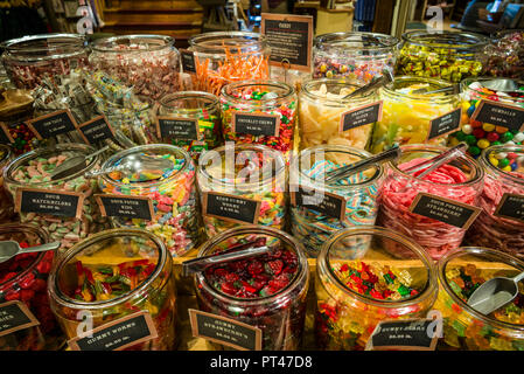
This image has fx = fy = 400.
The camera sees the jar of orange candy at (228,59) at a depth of 90.3 cm.
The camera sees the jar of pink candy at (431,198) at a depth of 63.8 cm.
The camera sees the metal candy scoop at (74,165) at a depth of 73.4 cm.
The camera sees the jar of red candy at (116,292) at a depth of 62.3 cm.
